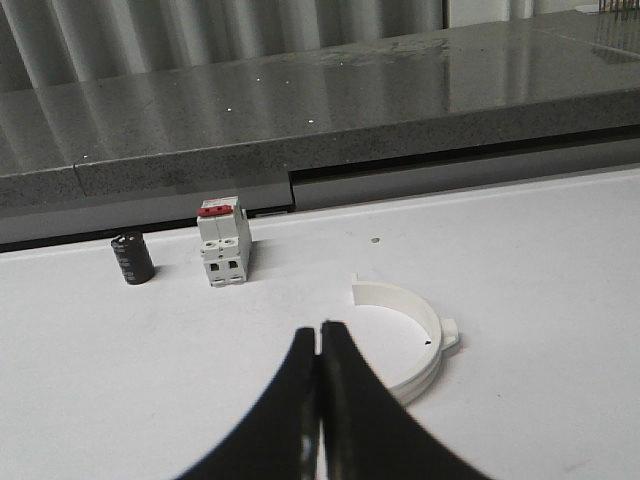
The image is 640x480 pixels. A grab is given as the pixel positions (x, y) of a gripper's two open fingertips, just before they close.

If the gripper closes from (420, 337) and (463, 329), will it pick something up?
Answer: Yes

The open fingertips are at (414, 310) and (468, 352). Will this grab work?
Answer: No

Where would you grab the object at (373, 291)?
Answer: [[414, 341], [468, 331]]

